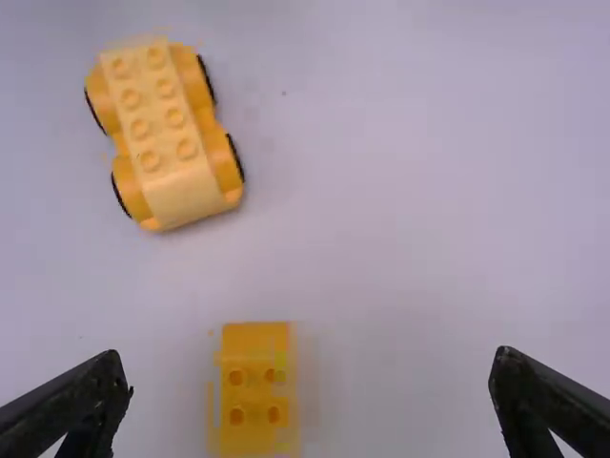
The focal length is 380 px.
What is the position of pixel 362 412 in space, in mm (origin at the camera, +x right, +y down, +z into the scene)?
(29, 91, 189)

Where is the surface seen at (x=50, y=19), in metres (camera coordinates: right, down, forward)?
(-0.148, -0.124, 0.215)

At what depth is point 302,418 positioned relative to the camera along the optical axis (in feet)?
0.610

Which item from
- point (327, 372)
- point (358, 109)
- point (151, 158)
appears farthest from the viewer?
point (358, 109)

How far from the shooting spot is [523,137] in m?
0.230

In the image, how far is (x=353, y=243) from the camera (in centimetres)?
20.6

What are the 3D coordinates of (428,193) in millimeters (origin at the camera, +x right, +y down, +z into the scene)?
(71, -23, 216)

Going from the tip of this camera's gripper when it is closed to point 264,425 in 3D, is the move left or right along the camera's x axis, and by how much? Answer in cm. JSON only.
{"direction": "left", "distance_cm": 1.9}

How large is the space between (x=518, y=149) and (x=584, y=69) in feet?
0.265

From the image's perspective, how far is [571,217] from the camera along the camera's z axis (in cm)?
22.3

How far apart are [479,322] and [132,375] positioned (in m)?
0.183

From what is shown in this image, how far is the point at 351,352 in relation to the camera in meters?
0.195

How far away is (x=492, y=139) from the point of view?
22.8 cm

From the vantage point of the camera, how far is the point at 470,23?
0.799 ft

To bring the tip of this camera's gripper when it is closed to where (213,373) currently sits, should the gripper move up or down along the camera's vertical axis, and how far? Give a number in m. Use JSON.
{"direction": "down", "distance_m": 0.035}

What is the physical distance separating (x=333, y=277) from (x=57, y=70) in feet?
0.636

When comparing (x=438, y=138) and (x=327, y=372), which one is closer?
(x=327, y=372)

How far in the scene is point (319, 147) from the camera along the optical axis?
0.215 m

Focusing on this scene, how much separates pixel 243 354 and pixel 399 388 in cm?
8.5

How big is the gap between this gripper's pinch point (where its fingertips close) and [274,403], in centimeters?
8.2

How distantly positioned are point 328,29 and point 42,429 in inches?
9.44

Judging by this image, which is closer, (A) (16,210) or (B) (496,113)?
(A) (16,210)

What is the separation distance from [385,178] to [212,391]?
147 mm

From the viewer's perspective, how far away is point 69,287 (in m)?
0.188

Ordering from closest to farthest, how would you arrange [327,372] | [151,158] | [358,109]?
[151,158], [327,372], [358,109]

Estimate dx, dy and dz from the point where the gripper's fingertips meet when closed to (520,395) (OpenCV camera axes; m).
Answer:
(0.047, 0.001, -0.013)
